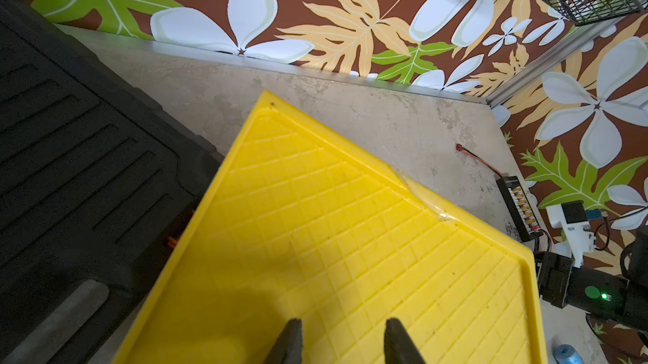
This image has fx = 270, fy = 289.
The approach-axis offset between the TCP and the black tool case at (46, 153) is 12 centimetres.
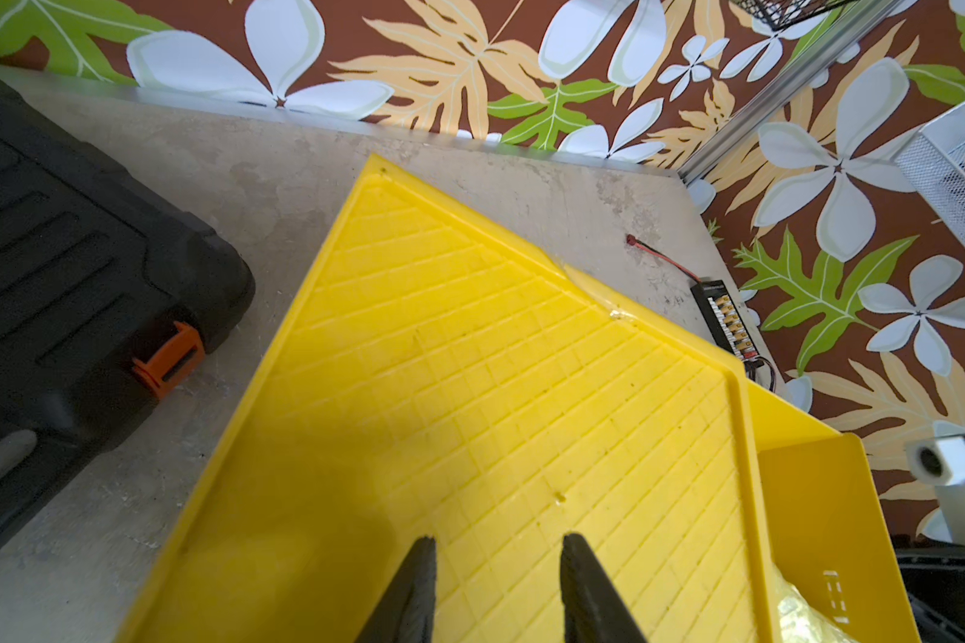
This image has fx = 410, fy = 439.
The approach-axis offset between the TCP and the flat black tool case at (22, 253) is 14 centimetres.
